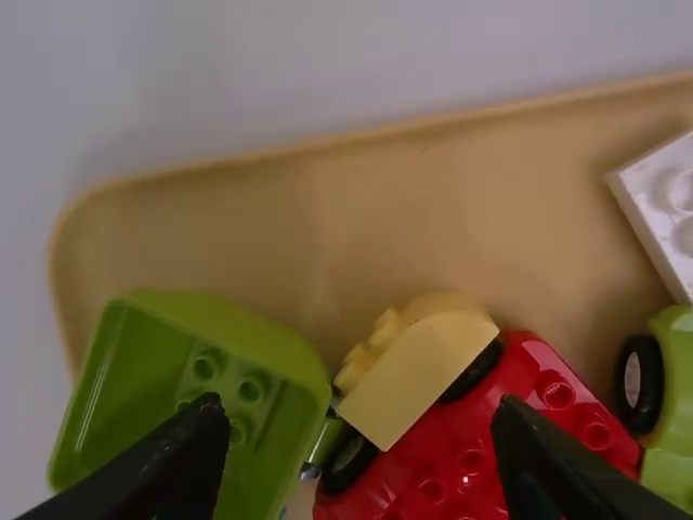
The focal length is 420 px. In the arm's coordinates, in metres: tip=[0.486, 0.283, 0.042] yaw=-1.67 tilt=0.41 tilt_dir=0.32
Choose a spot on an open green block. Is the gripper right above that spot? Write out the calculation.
Open green block: at (293, 347)
Spot straight below the gripper: (374, 377)
Gap right in the picture ≈ -0.025 m
Gap up in the picture ≈ 0.007 m
Picture right, in the arm's axes = (cos(yaw), sin(yaw)) = (cos(-1.67), sin(-1.67)) = (-0.099, -0.995)
Picture up, in the arm's axes = (-sin(yaw), cos(yaw)) = (0.995, -0.099)
Move = gap right * picture right + gap up * picture up = -0.025 * (-0.099, -0.995) + 0.007 * (0.995, -0.099) = (0.009, 0.024) m
New position = tip + move = (0.486, 0.283) + (0.009, 0.024) = (0.495, 0.307) m
Length of the move = sqrt(0.009^2 + 0.024^2) = 0.026 m
Lined up (within 0.02 m)? 0.026 >= 0.02, so no
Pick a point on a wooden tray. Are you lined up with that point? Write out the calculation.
Wooden tray: at (271, 217)
Spot straight below the gripper: (374, 377)
Gap right in the picture ≈ -0.039 m
Gap up in the picture ≈ 0.046 m
Picture right, in the arm's axes = (cos(yaw), sin(yaw)) = (cos(-1.67), sin(-1.67)) = (-0.099, -0.995)
Picture up, in the arm's axes = (-sin(yaw), cos(yaw)) = (0.995, -0.099)
Move = gap right * picture right + gap up * picture up = -0.039 * (-0.099, -0.995) + 0.046 * (0.995, -0.099) = (0.050, 0.034) m
New position = tip + move = (0.486, 0.283) + (0.050, 0.034) = (0.536, 0.317) m
Length of the move = sqrt(0.050^2 + 0.034^2) = 0.060 m
Lined up (within 0.02 m)? 0.060 >= 0.02, so no
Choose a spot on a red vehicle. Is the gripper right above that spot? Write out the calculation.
Red vehicle: at (455, 467)
Spot straight below the gripper: (374, 377)
Gap right in the picture ≈ 0.023 m
Gap up in the picture ≈ -0.028 m
Picture right, in the arm's axes = (cos(yaw), sin(yaw)) = (cos(-1.67), sin(-1.67)) = (-0.099, -0.995)
Picture up, in the arm's axes = (-sin(yaw), cos(yaw)) = (0.995, -0.099)
Move = gap right * picture right + gap up * picture up = 0.023 * (-0.099, -0.995) + (-0.028) * (0.995, -0.099) = (-0.030, -0.020) m
New position = tip + move = (0.486, 0.283) + (-0.030, -0.020) = (0.456, 0.263) m
Length of the move = sqrt((-0.030)^2 + (-0.020)^2) = 0.036 m
Lined up (within 0.02 m)? 0.036 >= 0.02, so no
